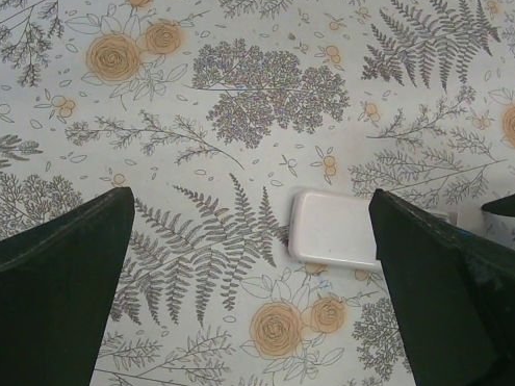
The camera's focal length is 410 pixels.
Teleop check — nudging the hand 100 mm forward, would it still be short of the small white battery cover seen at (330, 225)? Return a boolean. false
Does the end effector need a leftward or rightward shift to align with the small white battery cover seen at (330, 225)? right
